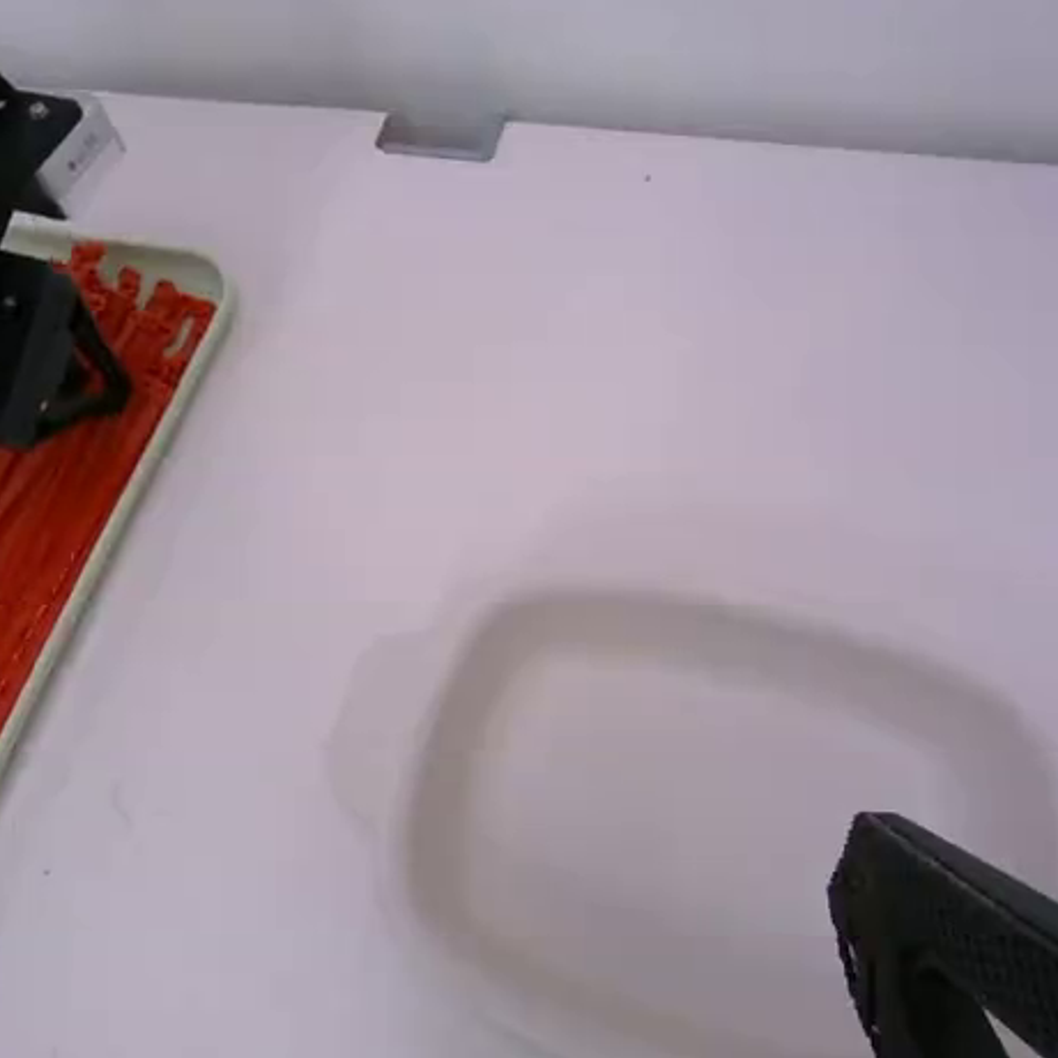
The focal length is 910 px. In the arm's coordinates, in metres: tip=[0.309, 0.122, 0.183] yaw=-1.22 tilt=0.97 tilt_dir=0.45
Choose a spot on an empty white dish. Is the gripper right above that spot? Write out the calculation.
Empty white dish: at (748, 647)
Going straight down, the gripper lands at: (509, 978)
Offset right in the image ≈ 0.086 m
Offset up in the image ≈ 0.101 m
Image right, in the arm's axes = (cos(yaw), sin(yaw)) = (cos(-1.22), sin(-1.22)) = (0.344, -0.939)
Image up, in the arm's axes = (-sin(yaw), cos(yaw)) = (0.939, 0.344)
Move = offset right × image right + offset up × image up = 0.086 × (0.344, -0.939) + 0.101 × (0.939, 0.344) = (0.124, -0.046) m
New position = tip + move = (0.309, 0.122) + (0.124, -0.046) = (0.433, 0.076) m
Distance to move = √(0.124² + (-0.046)²) = 0.132 m
Lined up (within 0.02 m)? 0.132 ≥ 0.02, so no
